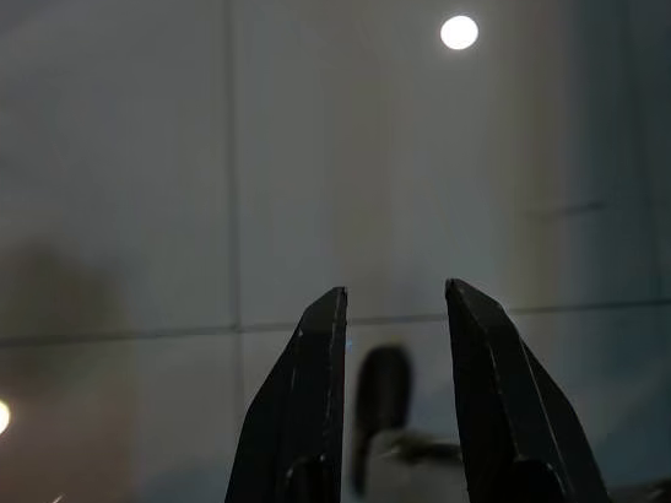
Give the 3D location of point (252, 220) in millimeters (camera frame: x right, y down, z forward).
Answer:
(-109, -41, 657)

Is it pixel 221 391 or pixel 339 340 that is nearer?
pixel 339 340

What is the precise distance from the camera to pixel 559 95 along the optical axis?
0.773 m

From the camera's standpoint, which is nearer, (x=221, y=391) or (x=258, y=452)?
(x=258, y=452)

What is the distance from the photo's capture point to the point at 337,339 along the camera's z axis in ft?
0.295

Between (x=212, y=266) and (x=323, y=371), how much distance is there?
593 mm

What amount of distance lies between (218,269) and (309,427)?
596mm

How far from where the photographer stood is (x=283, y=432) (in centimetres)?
7.5

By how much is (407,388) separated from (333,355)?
56.6 cm

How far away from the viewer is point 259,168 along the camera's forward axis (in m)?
0.667

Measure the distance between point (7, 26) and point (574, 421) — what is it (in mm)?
1017

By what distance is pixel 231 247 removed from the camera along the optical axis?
653mm

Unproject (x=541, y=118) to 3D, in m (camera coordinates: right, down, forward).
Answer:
(0.326, -0.211, 0.765)

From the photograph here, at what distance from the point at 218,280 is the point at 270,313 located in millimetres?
80

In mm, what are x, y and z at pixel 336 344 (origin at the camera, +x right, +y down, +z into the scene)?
(0, 17, 90)

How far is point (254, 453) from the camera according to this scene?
0.074 metres

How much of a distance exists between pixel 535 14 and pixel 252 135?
50.6cm

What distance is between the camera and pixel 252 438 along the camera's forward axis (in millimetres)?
76

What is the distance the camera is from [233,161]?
66.9 centimetres

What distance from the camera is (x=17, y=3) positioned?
81.9 cm
